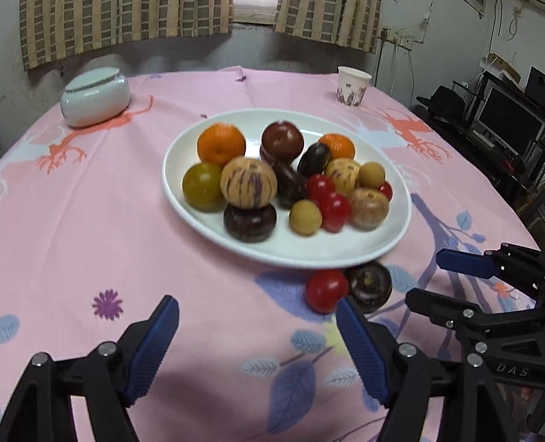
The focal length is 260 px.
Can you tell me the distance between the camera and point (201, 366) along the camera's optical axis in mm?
137

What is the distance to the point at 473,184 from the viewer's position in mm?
349

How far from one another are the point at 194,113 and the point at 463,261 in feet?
1.333

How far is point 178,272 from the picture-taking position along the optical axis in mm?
182

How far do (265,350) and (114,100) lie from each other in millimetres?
438

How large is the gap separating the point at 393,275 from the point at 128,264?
0.739ft

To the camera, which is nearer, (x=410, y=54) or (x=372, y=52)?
(x=372, y=52)

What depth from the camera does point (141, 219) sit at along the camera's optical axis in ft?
0.694

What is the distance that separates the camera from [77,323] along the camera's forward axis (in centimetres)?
13.3

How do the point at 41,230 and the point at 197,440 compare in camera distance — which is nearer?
the point at 197,440

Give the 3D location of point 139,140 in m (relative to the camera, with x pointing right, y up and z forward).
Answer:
(-0.181, 0.113, 0.304)

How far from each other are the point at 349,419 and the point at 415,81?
155.7 cm

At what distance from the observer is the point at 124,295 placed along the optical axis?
159 millimetres

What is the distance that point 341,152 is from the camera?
27.0 centimetres

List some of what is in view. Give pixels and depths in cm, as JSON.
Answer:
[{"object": "white plate", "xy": [394, 241], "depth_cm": 19.0}, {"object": "white lidded jar", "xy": [95, 97], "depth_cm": 31.0}, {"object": "dark round fruit", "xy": [370, 287], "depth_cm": 17.6}, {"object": "paper cup", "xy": [353, 86], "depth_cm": 44.7}, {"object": "red tomato", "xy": [326, 290], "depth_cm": 16.3}]

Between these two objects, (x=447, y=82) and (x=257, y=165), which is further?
(x=447, y=82)

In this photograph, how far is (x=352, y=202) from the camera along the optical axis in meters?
0.222

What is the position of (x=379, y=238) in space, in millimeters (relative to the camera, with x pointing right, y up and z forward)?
(97, -15, 217)
